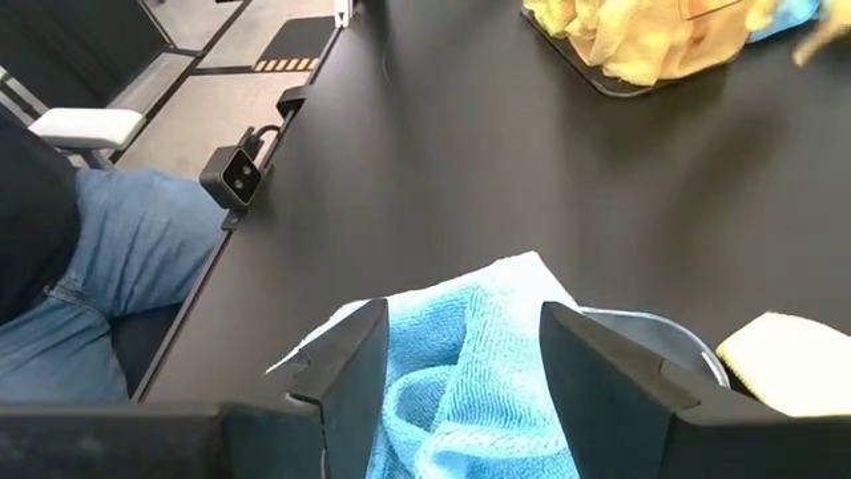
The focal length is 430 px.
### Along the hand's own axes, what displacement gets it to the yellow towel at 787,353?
Right: 0.194 meters, down: 0.089 meters and forward: 0.109 meters

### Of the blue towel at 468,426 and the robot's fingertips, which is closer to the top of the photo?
The robot's fingertips

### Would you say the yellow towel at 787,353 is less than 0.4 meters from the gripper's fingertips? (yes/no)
Yes

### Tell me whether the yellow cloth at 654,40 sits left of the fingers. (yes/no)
No

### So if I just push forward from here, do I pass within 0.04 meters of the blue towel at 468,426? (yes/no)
No

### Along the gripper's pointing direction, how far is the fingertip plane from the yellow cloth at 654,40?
Approximately 0.312 meters

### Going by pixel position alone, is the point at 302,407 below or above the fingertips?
Below

